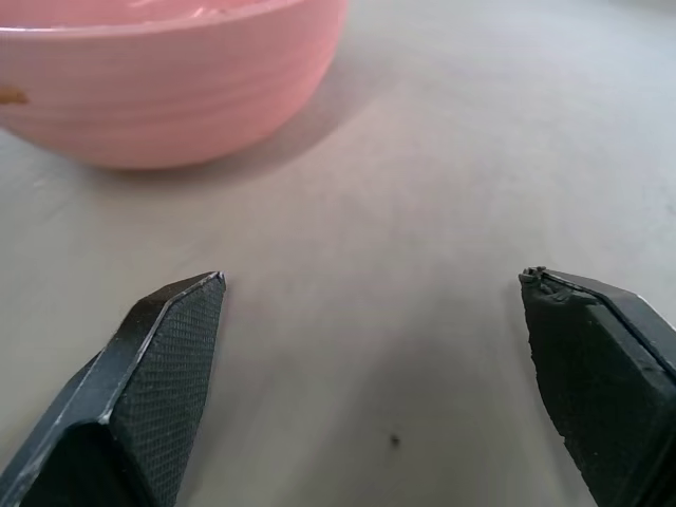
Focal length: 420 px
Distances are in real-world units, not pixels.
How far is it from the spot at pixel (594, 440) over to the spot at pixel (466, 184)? Approximately 8.8 cm.
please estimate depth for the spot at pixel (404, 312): About 10.6 cm.
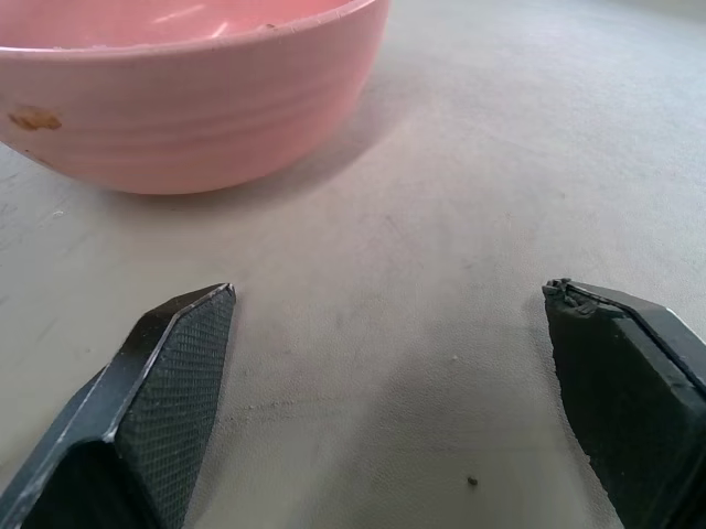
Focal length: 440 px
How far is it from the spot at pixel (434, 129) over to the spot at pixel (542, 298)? Approximately 8.1 cm.
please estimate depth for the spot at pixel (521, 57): About 20.4 cm.
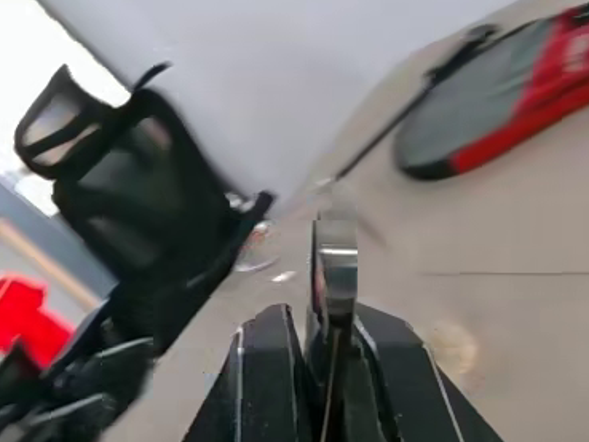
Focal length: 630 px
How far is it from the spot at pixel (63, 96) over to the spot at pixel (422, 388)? Approximately 123.6 cm.
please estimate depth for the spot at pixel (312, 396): About 7.4 cm.
